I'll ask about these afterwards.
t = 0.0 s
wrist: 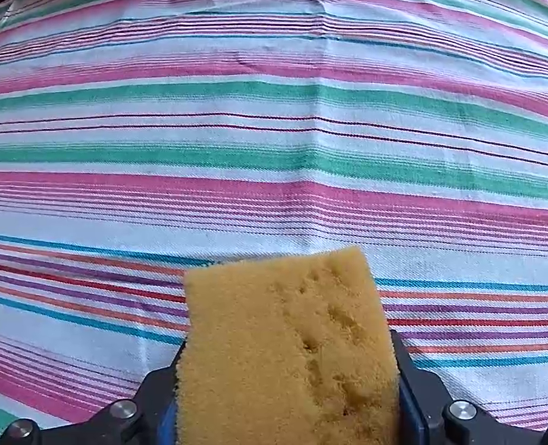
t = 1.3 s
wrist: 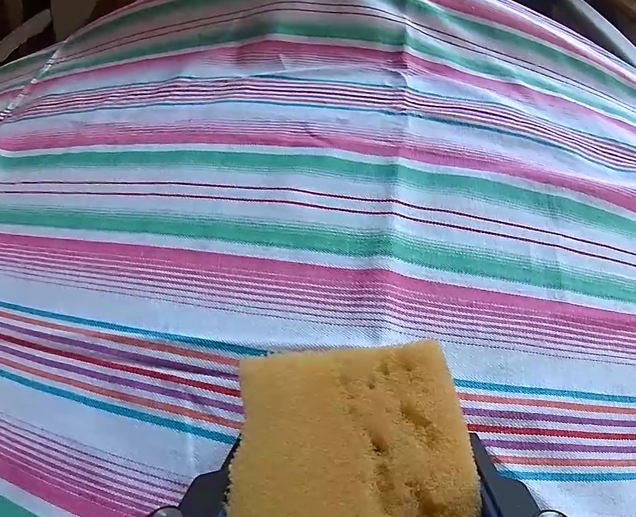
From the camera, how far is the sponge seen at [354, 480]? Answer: 0.082 metres.
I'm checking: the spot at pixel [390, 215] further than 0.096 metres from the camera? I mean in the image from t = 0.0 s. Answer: Yes.
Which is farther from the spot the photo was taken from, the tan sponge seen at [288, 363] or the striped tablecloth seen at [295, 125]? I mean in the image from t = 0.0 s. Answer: The striped tablecloth.
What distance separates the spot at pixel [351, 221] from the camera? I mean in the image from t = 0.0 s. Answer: 0.143 metres.
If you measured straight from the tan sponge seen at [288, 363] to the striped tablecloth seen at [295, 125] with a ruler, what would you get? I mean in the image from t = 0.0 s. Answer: 0.114 metres.
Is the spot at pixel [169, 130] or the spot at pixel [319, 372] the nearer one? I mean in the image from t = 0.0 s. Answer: The spot at pixel [319, 372].
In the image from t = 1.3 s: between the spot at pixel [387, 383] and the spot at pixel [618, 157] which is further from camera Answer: The spot at pixel [618, 157].
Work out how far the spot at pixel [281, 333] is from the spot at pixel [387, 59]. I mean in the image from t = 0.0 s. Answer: 0.171 metres.
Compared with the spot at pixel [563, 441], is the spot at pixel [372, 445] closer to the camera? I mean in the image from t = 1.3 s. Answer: Yes.
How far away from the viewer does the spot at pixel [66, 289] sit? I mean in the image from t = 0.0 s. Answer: 0.133 metres.
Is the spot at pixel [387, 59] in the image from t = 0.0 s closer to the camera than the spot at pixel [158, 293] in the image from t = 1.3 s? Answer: No.
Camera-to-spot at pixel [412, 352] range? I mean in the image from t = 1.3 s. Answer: 0.107 metres.
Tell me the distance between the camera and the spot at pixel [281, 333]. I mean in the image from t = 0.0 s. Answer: 0.095 metres.
